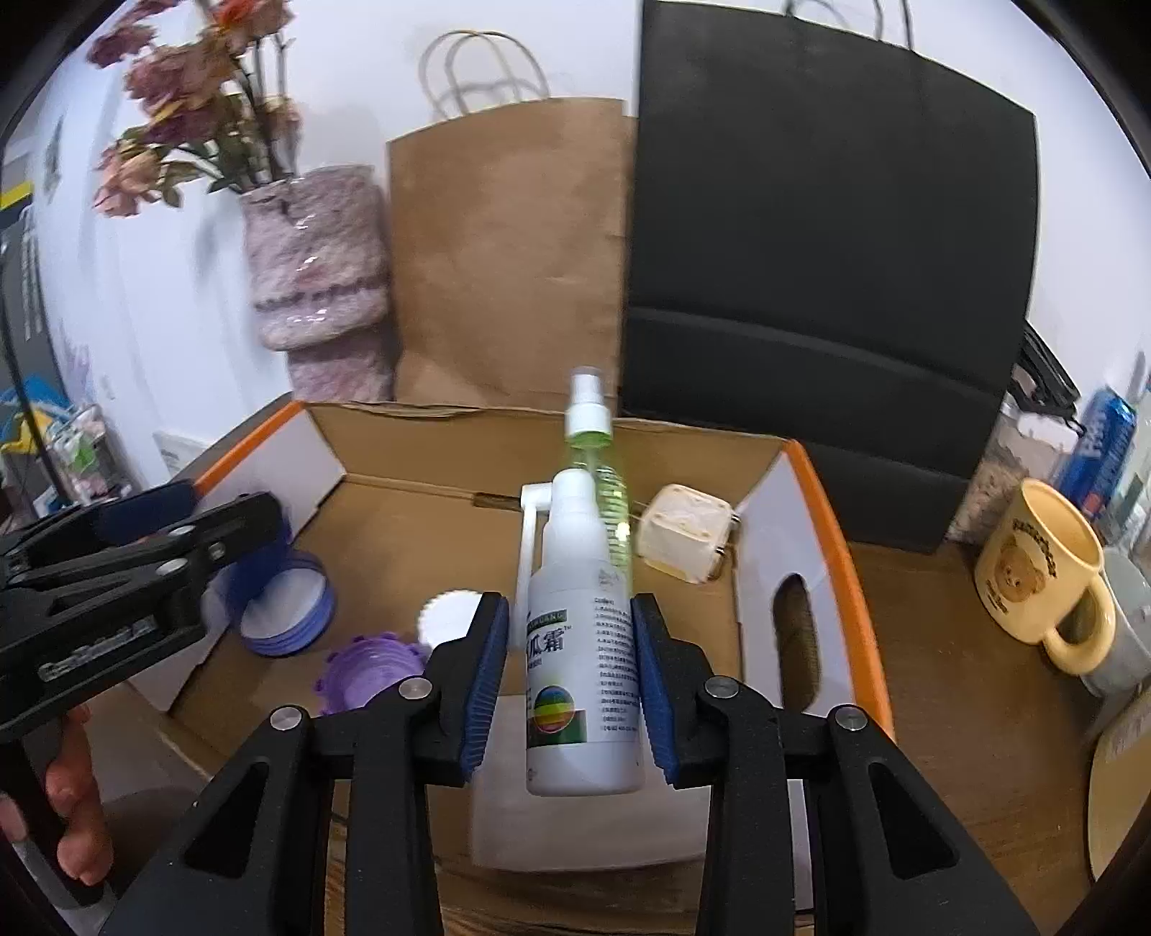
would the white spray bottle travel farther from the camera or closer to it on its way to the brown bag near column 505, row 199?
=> farther
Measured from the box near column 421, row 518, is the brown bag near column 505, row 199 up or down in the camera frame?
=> up
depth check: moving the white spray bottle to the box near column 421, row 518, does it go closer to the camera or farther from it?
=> farther
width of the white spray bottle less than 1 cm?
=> no
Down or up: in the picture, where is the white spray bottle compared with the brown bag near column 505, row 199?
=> down
